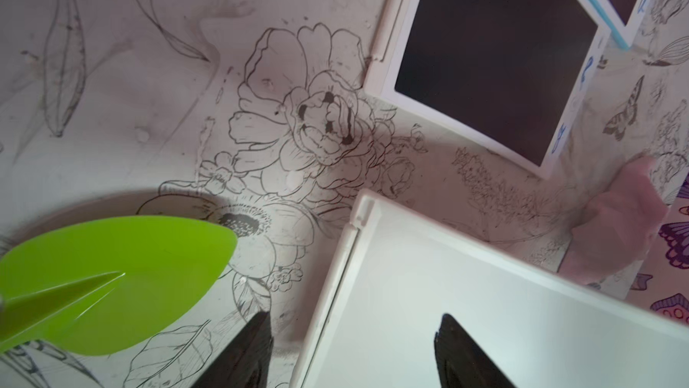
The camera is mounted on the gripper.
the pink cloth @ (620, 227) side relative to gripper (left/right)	Right.
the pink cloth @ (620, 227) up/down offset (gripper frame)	0.103 m down.
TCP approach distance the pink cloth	0.196 m.
